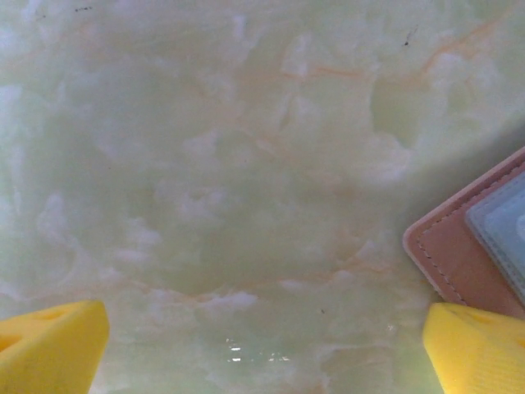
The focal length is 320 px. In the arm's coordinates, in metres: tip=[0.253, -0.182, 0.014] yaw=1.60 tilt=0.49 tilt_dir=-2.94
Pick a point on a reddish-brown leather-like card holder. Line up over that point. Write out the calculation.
Reddish-brown leather-like card holder: at (440, 241)
Where the gripper would land: (267, 294)
Gap right in the image: about 0.050 m
Gap up in the image: about 0.018 m
Image right, in the arm's axes = (cos(yaw), sin(yaw)) = (cos(1.60), sin(1.60)) = (-0.029, 1.000)
Image up, in the arm's axes = (-sin(yaw), cos(yaw)) = (-1.000, -0.029)
Move = gap right * image right + gap up * image up = 0.050 * (-0.029, 1.000) + 0.018 * (-1.000, -0.029) = (-0.019, 0.049) m
Target = tip + move = (0.253, -0.182) + (-0.019, 0.049) = (0.234, -0.133) m
Distance to move = sqrt((-0.019)^2 + 0.049^2) = 0.053 m
Lined up already (within 0.02 m)? 0.053 >= 0.02, so no
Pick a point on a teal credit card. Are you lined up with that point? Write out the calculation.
Teal credit card: at (496, 219)
Where the gripper would land: (267, 294)
Gap right in the image: about 0.062 m
Gap up in the image: about 0.025 m
Image right, in the arm's axes = (cos(yaw), sin(yaw)) = (cos(1.60), sin(1.60)) = (-0.029, 1.000)
Image up, in the arm's axes = (-sin(yaw), cos(yaw)) = (-1.000, -0.029)
Move = gap right * image right + gap up * image up = 0.062 * (-0.029, 1.000) + 0.025 * (-1.000, -0.029) = (-0.027, 0.061) m
Target = tip + move = (0.253, -0.182) + (-0.027, 0.061) = (0.226, -0.121) m
Distance to move = sqrt((-0.027)^2 + 0.061^2) = 0.067 m
Lined up (within 0.02 m)? 0.067 >= 0.02, so no
